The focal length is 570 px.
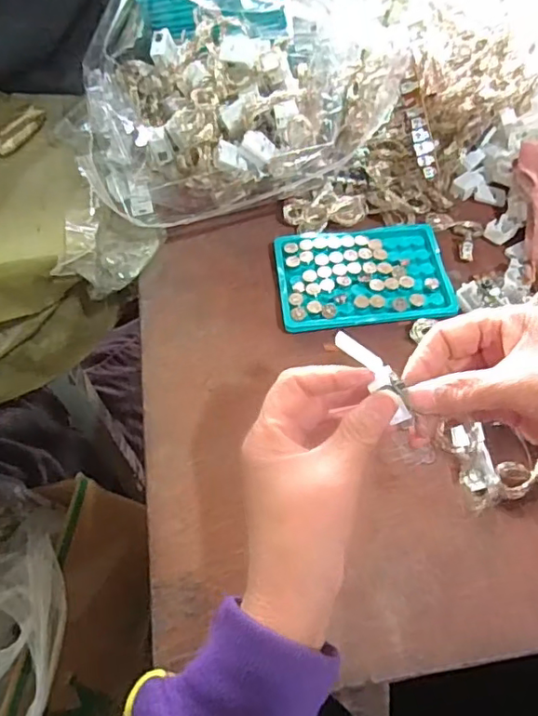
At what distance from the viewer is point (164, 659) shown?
1.028 ft

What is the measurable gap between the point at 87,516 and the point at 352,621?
38.4 cm

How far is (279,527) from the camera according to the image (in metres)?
0.26

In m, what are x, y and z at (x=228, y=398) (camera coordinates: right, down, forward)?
(-0.029, 0.029, 0.406)

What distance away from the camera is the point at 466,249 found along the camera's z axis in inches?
18.12

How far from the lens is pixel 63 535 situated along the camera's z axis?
0.59 metres

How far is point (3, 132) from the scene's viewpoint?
50.7 cm

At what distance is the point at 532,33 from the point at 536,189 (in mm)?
255

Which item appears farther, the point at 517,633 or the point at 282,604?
the point at 517,633

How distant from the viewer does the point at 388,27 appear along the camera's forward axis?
628 mm

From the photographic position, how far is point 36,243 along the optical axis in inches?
17.88

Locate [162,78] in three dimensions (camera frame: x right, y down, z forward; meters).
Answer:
(-0.094, -0.247, 0.502)

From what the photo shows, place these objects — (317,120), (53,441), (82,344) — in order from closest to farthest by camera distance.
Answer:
(317,120) < (82,344) < (53,441)

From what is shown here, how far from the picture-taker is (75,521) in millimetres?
601

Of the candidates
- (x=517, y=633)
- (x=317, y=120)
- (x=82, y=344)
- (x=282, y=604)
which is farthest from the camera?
(x=82, y=344)

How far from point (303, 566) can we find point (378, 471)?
12.2cm

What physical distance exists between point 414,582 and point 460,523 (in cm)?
4.7

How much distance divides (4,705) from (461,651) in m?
0.42

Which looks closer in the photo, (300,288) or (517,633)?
(517,633)

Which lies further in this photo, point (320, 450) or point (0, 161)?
point (0, 161)

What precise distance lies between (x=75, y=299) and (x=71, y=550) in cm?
26.3

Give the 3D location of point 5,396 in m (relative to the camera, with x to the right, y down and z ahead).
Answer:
(-0.270, 0.040, 0.582)

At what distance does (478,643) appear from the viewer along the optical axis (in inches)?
12.20
